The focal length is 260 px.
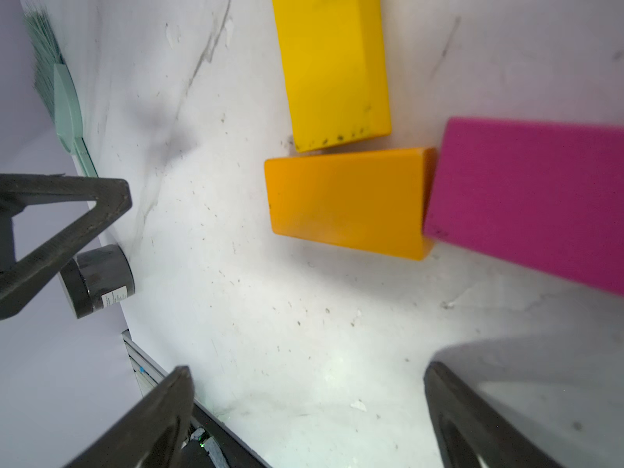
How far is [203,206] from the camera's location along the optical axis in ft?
0.561

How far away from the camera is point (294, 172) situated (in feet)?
0.312

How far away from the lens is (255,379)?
189 millimetres

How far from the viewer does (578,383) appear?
0.238 feet

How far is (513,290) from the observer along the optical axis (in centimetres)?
7.6

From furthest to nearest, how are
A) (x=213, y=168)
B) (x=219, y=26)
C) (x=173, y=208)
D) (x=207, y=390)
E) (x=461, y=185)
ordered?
(x=207, y=390) → (x=173, y=208) → (x=213, y=168) → (x=219, y=26) → (x=461, y=185)

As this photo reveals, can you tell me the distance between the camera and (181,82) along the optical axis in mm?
150

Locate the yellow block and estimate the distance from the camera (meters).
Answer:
[334,69], 0.075 meters

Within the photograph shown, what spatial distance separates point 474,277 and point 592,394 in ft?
0.124

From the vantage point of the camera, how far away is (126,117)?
0.695 feet

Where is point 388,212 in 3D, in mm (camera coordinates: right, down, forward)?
(22, -6, 76)

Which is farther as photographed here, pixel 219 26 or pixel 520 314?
pixel 219 26

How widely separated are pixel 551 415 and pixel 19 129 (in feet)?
1.949

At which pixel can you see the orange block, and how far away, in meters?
[346, 203], 0.084 meters

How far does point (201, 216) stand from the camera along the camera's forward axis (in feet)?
0.579

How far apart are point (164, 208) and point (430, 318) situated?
20.6 centimetres

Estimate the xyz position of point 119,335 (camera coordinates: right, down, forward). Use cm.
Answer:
(-35.4, 17.4, 47.9)

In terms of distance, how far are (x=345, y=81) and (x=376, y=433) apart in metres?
0.141
